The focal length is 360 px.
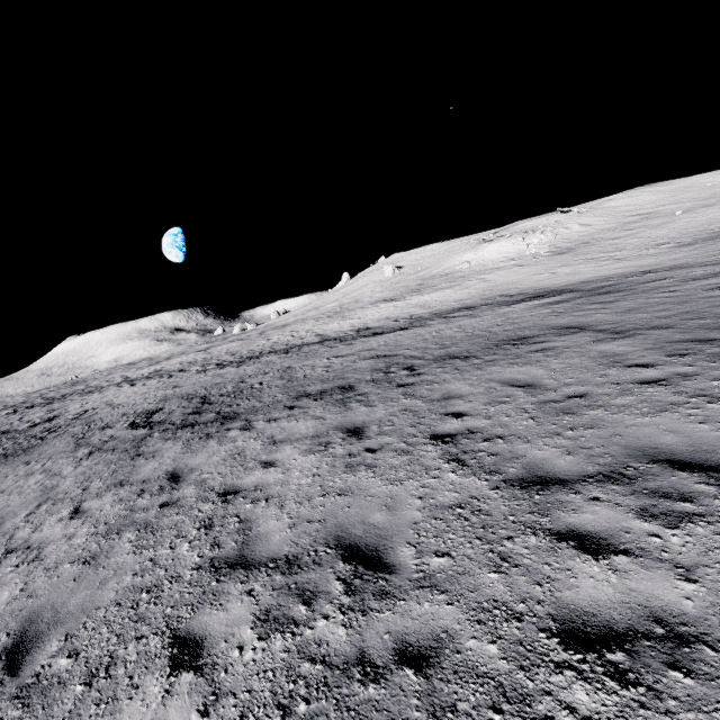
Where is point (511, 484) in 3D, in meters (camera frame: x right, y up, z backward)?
(2.03, -1.67, -4.83)

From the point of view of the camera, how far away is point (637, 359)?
8125 millimetres

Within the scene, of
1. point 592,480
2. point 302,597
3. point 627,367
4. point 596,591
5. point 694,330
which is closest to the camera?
point 596,591

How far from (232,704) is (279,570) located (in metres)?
1.42

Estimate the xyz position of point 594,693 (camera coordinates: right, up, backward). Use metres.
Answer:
(1.56, -2.22, -2.39)

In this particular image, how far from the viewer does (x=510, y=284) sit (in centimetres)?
3253

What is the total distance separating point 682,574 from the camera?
304 cm

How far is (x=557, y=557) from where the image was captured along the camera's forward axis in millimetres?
3516

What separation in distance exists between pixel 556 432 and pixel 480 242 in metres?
53.7

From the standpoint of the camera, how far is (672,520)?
3.60m

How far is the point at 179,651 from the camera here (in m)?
3.57

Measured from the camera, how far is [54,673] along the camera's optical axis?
370 centimetres

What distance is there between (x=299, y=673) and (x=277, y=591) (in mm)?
1063

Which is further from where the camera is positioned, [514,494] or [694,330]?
[694,330]

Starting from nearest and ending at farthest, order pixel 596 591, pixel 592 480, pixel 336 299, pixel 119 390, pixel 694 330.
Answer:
pixel 596 591
pixel 592 480
pixel 694 330
pixel 119 390
pixel 336 299

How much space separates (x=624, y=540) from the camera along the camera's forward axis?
11.5 ft

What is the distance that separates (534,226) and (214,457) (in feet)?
188

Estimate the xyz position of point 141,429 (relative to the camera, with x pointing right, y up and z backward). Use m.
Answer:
(-8.62, -2.73, -14.19)

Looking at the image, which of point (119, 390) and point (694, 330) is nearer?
point (694, 330)

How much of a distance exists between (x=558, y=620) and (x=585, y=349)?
28.2ft

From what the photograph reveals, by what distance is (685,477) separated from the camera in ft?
13.5

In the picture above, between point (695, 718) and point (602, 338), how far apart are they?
397 inches
